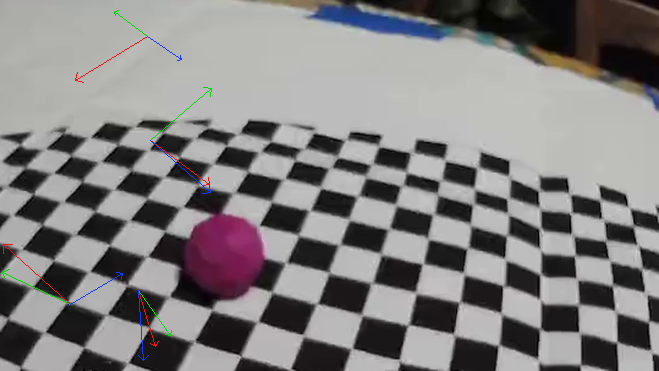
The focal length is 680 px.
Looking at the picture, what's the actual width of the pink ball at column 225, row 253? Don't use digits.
three centimetres

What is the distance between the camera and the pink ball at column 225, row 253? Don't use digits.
twenty-seven centimetres

